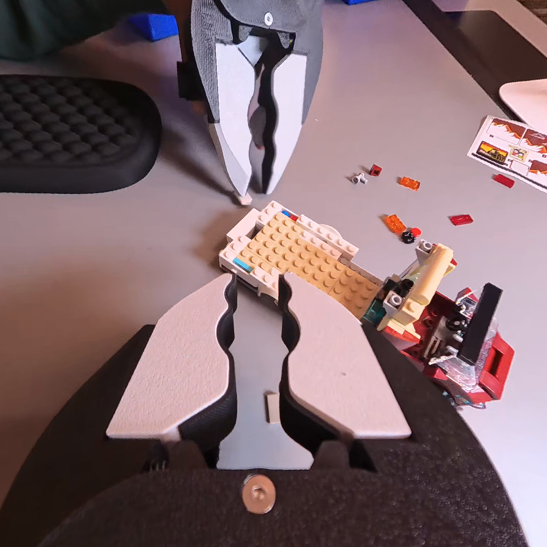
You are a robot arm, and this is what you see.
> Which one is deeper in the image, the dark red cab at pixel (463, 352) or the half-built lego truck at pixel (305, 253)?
It's the half-built lego truck.
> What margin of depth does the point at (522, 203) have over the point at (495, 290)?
12.7 cm more distance.
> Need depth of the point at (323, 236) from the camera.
Estimated at 20.6 cm.
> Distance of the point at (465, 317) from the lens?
The depth is 16.6 cm.
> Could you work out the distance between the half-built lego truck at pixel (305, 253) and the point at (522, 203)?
I get 22.6 cm.
